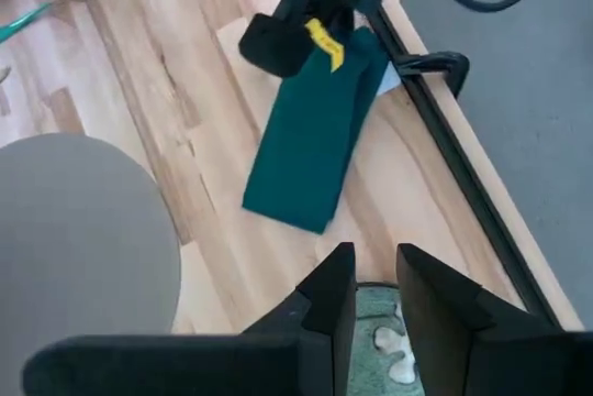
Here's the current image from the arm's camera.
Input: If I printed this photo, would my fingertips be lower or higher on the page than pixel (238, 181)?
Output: lower
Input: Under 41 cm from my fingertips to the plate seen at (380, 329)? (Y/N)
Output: Y
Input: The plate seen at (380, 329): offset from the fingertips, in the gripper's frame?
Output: 2.8 cm to the right, then 22.0 cm down, then 22.4 cm forward
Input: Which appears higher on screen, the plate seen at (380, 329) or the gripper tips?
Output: the gripper tips
